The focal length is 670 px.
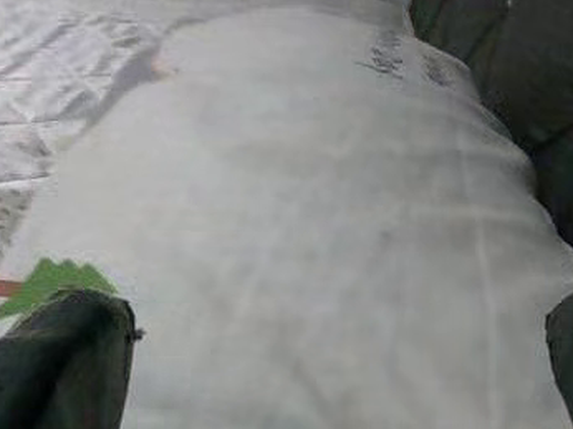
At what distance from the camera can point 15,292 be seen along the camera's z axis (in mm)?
266

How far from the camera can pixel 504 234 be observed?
309 mm

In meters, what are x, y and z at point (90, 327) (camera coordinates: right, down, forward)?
(-0.024, 0.014, 0.084)

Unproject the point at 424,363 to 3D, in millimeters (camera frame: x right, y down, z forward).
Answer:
(49, 53, 234)

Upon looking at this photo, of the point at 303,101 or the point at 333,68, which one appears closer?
the point at 303,101

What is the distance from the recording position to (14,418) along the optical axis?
6.4 centimetres

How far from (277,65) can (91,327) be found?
35.1 centimetres

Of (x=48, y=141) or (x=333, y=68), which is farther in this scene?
(x=48, y=141)

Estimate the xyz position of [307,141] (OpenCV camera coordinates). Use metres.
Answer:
(0.010, -0.035, 0.334)

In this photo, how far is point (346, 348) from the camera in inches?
9.25

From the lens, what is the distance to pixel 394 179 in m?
0.318

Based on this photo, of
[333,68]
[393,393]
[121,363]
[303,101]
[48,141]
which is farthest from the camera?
[48,141]

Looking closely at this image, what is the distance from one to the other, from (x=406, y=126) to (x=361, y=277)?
0.436 feet

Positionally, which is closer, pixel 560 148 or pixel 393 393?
pixel 393 393

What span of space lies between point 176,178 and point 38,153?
0.357m

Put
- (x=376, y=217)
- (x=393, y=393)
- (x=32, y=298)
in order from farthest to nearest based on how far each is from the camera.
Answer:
1. (x=376, y=217)
2. (x=32, y=298)
3. (x=393, y=393)

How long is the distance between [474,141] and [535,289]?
134mm

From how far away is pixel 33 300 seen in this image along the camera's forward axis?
0.848ft

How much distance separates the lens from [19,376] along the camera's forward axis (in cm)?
6.9

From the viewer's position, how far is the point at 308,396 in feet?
0.724

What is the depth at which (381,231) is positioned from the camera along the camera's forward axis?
284 mm

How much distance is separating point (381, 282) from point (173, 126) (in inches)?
6.15

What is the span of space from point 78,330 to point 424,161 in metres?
0.278
